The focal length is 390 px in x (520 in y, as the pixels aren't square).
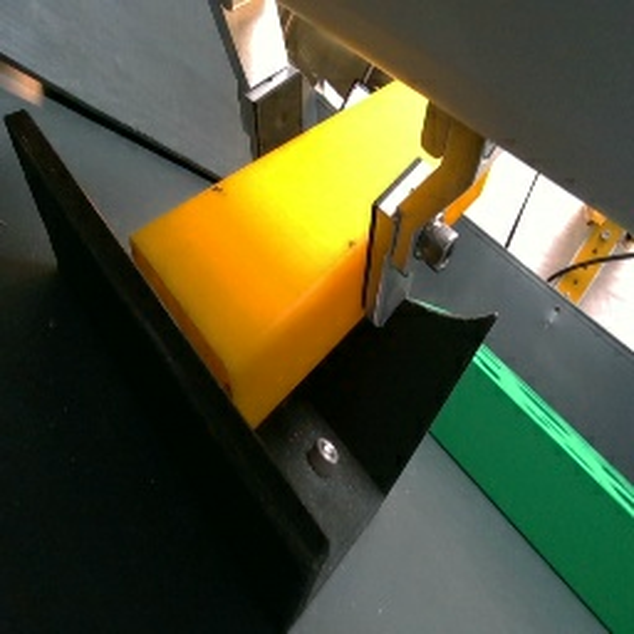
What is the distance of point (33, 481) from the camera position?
3.22 inches

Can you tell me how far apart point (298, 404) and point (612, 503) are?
203 mm

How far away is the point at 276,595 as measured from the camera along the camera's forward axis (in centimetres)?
8.0

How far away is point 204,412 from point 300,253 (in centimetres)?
4.5

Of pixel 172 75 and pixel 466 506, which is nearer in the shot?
pixel 466 506

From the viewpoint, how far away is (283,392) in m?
0.112

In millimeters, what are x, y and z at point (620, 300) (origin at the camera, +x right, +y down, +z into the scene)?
(472, -18, 581)

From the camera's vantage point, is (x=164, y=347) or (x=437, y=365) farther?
(x=437, y=365)

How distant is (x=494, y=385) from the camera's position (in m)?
0.256

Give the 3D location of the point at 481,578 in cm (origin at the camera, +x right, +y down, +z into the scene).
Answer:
(7.9, 9.0, 17.6)

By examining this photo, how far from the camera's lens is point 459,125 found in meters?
0.084

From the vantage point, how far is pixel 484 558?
0.191 meters

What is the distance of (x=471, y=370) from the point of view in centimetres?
26.3

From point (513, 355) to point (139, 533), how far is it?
53.1 centimetres

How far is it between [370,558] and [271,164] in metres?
0.107

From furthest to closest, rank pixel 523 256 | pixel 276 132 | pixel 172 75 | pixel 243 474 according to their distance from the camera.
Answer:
pixel 523 256, pixel 172 75, pixel 276 132, pixel 243 474

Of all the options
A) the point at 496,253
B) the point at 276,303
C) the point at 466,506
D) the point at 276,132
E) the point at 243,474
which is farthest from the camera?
the point at 496,253

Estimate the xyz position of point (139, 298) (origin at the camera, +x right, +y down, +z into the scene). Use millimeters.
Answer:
(-37, -3, 83)

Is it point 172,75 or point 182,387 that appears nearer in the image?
point 182,387

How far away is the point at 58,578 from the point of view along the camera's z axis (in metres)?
0.072

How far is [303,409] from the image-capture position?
16.2 centimetres

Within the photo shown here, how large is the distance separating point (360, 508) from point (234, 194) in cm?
9.2

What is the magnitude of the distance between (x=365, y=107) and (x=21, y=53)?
9.27 inches
